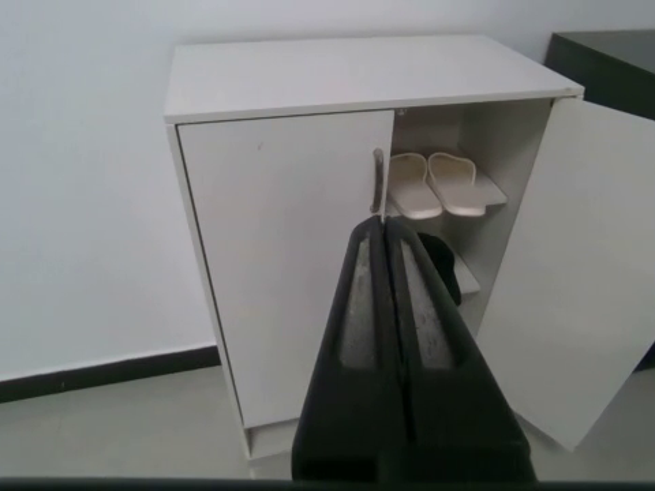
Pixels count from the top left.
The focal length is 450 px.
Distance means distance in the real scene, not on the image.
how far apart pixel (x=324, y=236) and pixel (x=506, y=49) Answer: Looks like 15.3 inches.
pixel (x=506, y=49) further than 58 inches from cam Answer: No.
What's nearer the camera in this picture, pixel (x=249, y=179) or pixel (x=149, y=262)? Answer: Pixel (x=249, y=179).
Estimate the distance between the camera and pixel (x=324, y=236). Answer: That's 22.4 inches.
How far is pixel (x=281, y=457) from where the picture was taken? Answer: It's roughly 36.0 inches from the lens.
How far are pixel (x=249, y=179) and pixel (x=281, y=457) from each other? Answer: 26.0 inches or so.
